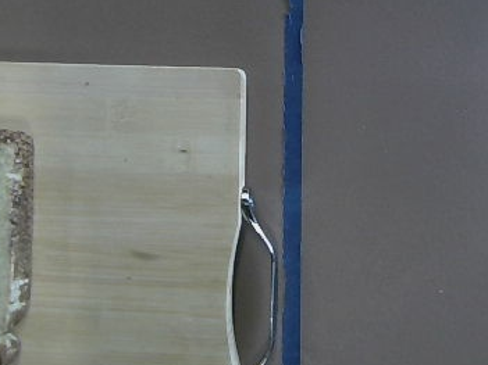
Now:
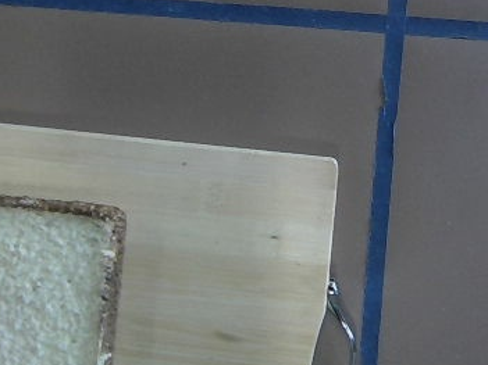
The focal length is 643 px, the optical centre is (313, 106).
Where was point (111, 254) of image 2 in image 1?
[17, 177]
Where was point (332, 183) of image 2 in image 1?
[238, 93]
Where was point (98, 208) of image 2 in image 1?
[0, 132]
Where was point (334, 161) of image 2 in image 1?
[240, 71]
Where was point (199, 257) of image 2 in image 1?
[109, 177]
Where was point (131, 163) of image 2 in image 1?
[34, 86]
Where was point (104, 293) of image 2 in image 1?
[13, 217]
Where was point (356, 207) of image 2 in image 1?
[268, 118]
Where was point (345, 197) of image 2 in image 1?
[256, 109]
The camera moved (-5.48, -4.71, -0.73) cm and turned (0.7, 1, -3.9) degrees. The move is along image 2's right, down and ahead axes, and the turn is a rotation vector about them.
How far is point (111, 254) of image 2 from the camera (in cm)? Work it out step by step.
Same point in image 1: (17, 177)
Lens distortion: small
Corrected for the turn = (17, 177) rotated by (-0.7, -1, 3.9) degrees = (-2, 165)
Parallax in x = -2 - 111 = -113 px
Pixels from centre = -2 - 313 = -315 px
Depth = (focal length × move right - pixels from centre × move ahead) / parallax = (643 × (-5.48) - (-315) × (-0.73)) / (-113) = (-3523.64 - 229.95) / (-113) = -3753.59 / (-113) = 33.2 cm
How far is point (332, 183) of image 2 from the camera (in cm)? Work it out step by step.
Same point in image 1: (238, 93)
Lens distortion: small
Corrected for the turn = (238, 93) rotated by (-0.7, -1, 3.9) degrees = (227, 95)
Parallax in x = 227 - 332 = -105 px
Pixels from centre = 227 - 313 = -86 px
Depth = (focal length × move right - pixels from centre × move ahead) / parallax = (643 × (-5.48) - (-86) × (-0.73)) / (-105) = (-3523.64 - 62.78) / (-105) = -3586.42 / (-105) = 34.2 cm
